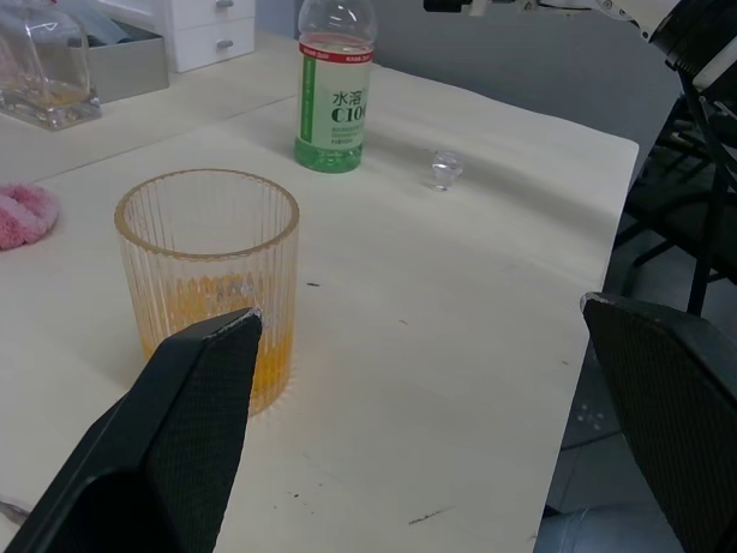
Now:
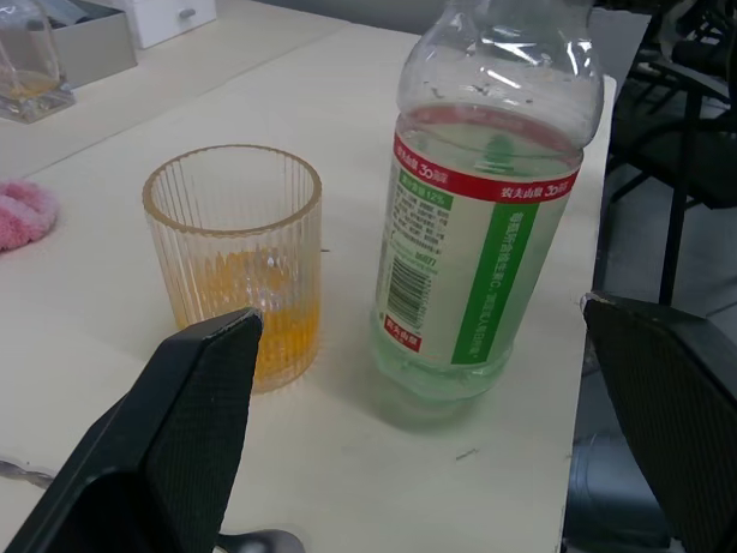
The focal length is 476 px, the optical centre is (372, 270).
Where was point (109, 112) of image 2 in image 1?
[132, 128]
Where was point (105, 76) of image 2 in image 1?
[135, 94]
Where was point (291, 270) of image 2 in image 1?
[259, 299]
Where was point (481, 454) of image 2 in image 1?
[444, 519]
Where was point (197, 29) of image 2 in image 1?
[233, 59]
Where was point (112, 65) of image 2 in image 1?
[144, 85]
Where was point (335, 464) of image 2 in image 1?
[284, 511]
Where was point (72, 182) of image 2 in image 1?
[81, 191]
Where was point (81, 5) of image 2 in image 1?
[124, 28]
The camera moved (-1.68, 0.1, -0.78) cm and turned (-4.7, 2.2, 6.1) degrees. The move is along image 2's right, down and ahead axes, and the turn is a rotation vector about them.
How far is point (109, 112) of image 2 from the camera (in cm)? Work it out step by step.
Same point in image 1: (132, 128)
Lens distortion: small
Corrected for the turn = (132, 128) rotated by (4.7, -2.2, -6.1) degrees = (85, 110)
Parallax in x = 85 − 109 = -24 px
Pixels from centre = 85 − 372 = -287 px
Depth = (focal length × move right − pixels from centre × move ahead) / parallax = (476 × (-1.68) − (-287) × (-0.78)) / (-24) = (-799.68 − 223.86) / (-24) = -1023.54 / (-24) = 42.6 cm
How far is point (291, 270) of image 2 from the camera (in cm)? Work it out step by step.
Same point in image 1: (259, 299)
Lens distortion: small
Corrected for the turn = (259, 299) rotated by (4.7, -2.2, -6.1) degrees = (242, 273)
Parallax in x = 242 − 291 = -49 px
Pixels from centre = 242 − 372 = -130 px
Depth = (focal length × move right − pixels from centre × move ahead) / parallax = (476 × (-1.68) − (-130) × (-0.78)) / (-49) = (-799.68 − 101.4) / (-49) = -901.08 / (-49) = 18.4 cm
